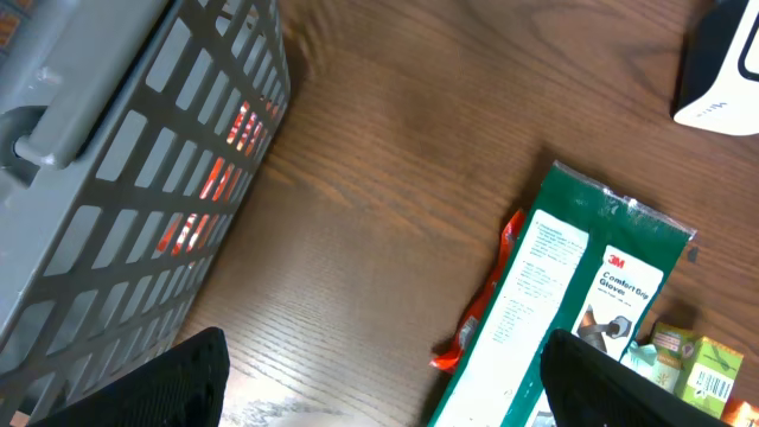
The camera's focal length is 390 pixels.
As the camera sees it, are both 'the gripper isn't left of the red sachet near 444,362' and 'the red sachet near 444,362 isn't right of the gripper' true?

no

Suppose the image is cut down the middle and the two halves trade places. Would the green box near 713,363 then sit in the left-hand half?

yes

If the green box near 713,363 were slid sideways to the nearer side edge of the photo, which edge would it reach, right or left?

right

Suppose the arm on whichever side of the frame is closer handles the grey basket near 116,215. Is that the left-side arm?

yes

